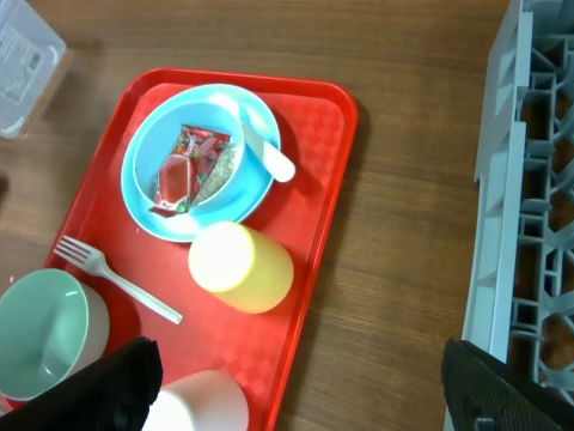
Input: how far left or right do the fingers have to go to be in line with the white fork
A: 24.0 centimeters to the right B: 24.0 centimeters to the left
Output: B
Input: Distance of the yellow cup from the gripper fingertips?
A: 20.5 centimeters B: 9.3 centimeters
Output: A
Input: how far left or right do the fingers have to go to be in line with the white spoon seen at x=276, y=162
A: 2.5 centimeters to the left B: 2.5 centimeters to the right
Output: A
Input: How far must the end effector move forward until its tips are level with the white spoon?
A: 28.7 centimeters B: 6.3 centimeters C: 3.0 centimeters D: 13.5 centimeters
Output: A
Input: How much further along its pointing direction must the tool tip go to reach the level of the white fork?
A: 15.0 centimeters B: 7.7 centimeters C: 29.0 centimeters
Output: C
